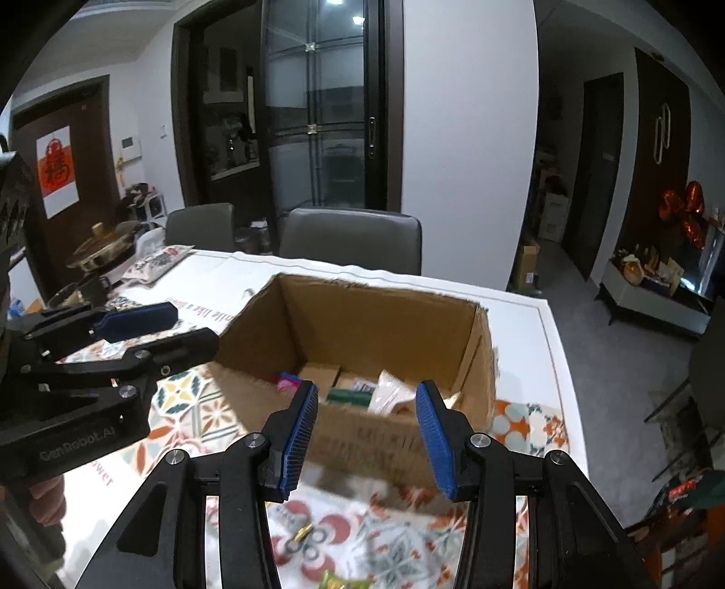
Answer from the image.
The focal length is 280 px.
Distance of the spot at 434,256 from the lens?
138.8 cm
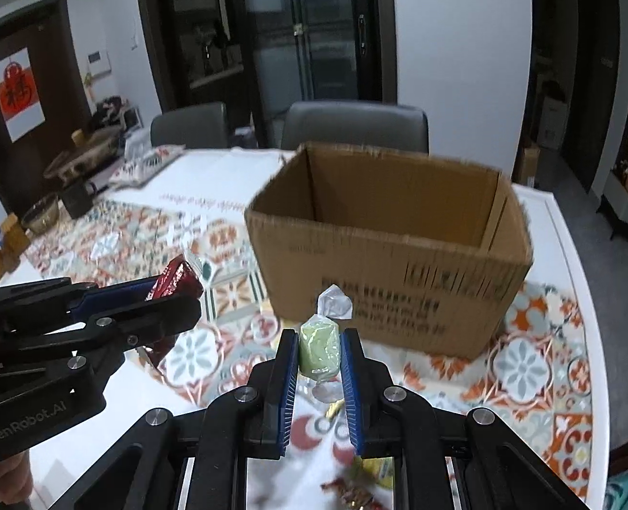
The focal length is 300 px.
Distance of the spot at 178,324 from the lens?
12.2 cm
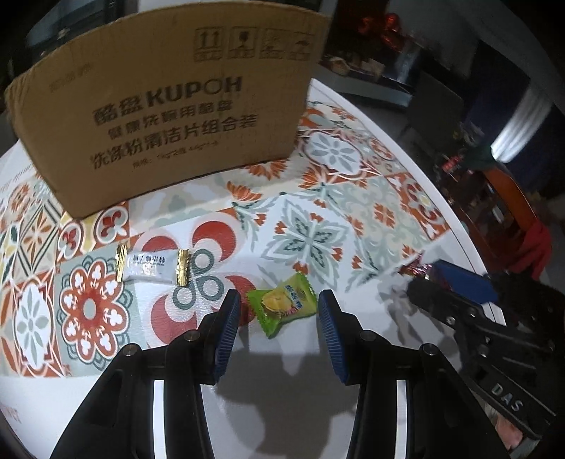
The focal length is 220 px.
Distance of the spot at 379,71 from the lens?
171.3 cm
